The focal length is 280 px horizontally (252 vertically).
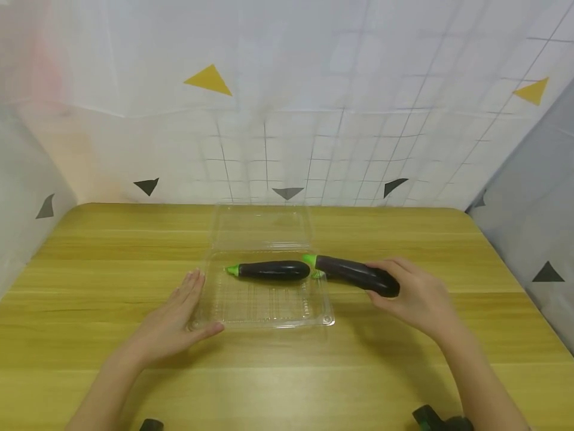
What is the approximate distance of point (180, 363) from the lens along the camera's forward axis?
0.441 meters

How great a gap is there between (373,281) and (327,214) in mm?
303

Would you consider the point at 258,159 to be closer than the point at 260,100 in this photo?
No

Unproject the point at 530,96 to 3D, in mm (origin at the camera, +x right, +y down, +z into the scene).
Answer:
(451, -242, 531)

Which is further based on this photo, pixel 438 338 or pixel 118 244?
pixel 118 244

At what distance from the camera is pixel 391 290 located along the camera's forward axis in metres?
0.423

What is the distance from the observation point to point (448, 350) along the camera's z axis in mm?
346

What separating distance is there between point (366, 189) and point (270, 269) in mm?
327

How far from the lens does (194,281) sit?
1.575 feet

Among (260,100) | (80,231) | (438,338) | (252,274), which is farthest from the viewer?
(80,231)

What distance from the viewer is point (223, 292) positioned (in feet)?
1.765

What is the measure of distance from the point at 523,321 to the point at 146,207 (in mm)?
838

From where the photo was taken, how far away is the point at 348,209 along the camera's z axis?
2.435 feet

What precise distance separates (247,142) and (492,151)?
20.92 inches

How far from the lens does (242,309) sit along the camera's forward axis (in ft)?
1.685

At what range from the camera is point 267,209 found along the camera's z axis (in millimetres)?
741

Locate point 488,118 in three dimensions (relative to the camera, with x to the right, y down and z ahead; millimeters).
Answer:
(398, -212, 565)

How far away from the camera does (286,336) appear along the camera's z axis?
487mm

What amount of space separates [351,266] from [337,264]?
22 mm

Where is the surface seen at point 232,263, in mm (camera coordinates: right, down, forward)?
(-112, 110, 584)

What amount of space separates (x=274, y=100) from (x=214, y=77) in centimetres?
10.7

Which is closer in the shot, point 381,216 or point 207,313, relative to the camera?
point 207,313

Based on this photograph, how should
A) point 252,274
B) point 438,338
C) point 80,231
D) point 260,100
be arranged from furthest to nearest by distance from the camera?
1. point 80,231
2. point 252,274
3. point 260,100
4. point 438,338
